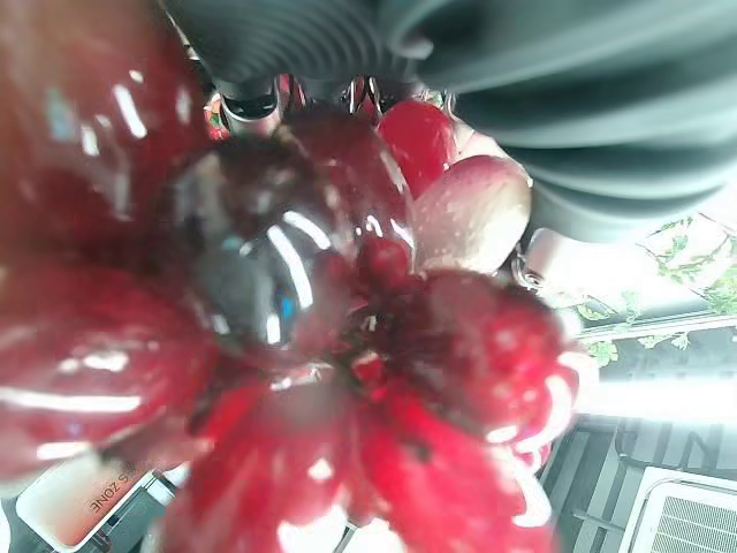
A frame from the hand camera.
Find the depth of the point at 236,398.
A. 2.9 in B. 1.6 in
A
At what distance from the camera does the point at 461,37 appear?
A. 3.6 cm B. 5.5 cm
B
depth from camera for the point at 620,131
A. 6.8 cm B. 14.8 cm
A
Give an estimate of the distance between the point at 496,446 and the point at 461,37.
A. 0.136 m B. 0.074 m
B
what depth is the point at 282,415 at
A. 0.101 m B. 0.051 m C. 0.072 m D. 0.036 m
C
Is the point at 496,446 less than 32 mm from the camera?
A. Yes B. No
B
